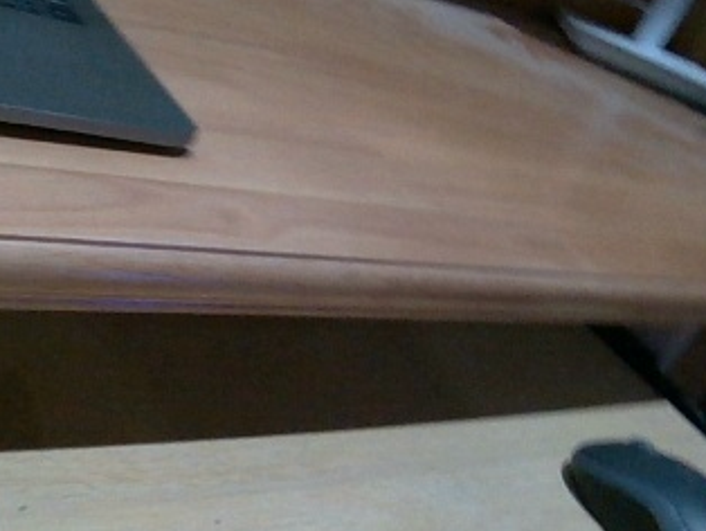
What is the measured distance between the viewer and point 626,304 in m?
0.42

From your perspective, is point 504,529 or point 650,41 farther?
point 650,41

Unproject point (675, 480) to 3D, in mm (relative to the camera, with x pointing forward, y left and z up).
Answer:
(404, -142, -95)

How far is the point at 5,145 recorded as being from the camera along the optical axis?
0.28 metres

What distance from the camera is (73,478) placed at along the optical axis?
0.935ft

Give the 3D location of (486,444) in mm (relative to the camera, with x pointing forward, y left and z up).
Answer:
(416, -61, -83)

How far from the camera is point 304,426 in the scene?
367 millimetres

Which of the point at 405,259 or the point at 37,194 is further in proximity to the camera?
the point at 405,259

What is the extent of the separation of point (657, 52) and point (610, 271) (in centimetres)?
64.1

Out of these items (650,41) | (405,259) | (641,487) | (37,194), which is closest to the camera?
(37,194)

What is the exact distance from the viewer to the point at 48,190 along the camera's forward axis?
0.878 ft

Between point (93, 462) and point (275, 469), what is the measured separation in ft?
0.24

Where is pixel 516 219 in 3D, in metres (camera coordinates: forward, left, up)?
(0.430, -0.075, 0.021)

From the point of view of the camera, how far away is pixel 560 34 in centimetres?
100.3

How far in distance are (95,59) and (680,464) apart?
0.31 metres

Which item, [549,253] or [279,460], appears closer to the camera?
[279,460]

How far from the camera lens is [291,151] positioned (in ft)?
1.26

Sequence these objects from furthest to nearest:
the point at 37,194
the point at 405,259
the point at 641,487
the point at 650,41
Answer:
the point at 650,41
the point at 641,487
the point at 405,259
the point at 37,194

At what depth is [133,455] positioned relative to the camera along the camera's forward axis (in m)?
0.31

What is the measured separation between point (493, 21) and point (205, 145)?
61.3 centimetres

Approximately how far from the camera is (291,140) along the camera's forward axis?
15.49 inches

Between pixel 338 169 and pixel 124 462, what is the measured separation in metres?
0.16

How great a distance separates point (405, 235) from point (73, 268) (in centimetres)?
14.8
